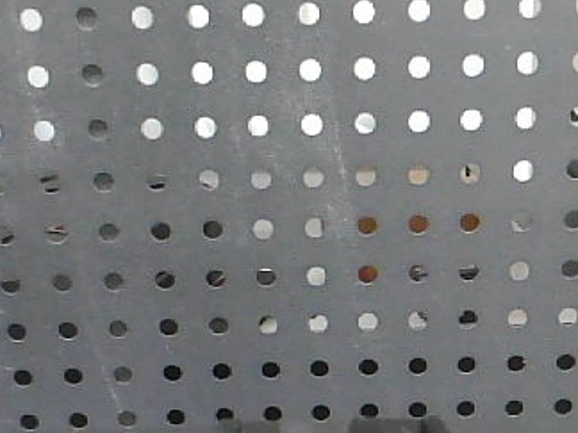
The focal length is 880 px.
> Please tell me the depth of the spot at (6, 73) as seen from the camera. I need it in cm.
Around 25 centimetres.
> What's the z-distance of the spot at (391, 269) from the camera? I need it in cm.
Around 26 centimetres.
> Find the depth of the spot at (487, 211). I need it in cm.
Around 26 centimetres.
> Less than 50 centimetres from the camera: is that where the spot at (297, 171) is? Return a boolean.
True
> I want to know how far the spot at (391, 269) is from the spot at (293, 364). I need it in cm.
Around 4 centimetres.
> Compute the depth of the spot at (293, 364) in camera coordinates. I need it in cm.
Around 27 centimetres.
> The spot at (343, 207) is how far from the camera? I need it in cm.
Around 26 centimetres.
> Need depth of the spot at (173, 416) from the camera. I need it in cm.
Around 28 centimetres.
